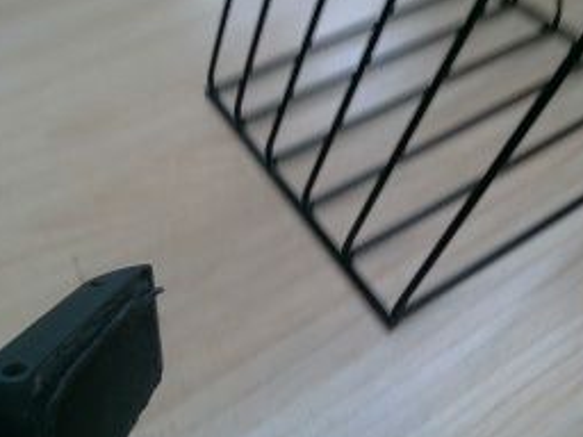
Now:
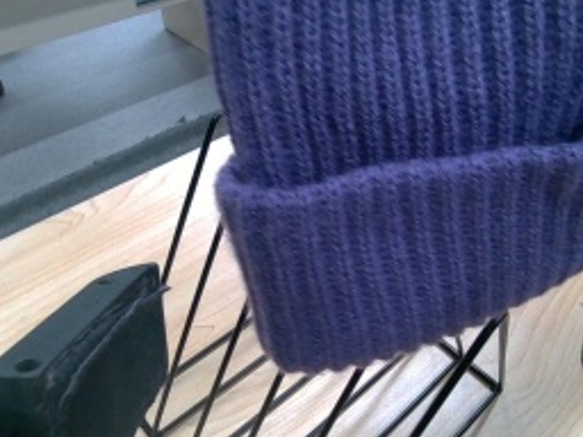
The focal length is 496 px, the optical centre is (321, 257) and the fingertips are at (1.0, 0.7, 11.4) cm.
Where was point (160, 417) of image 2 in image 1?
[240, 107]
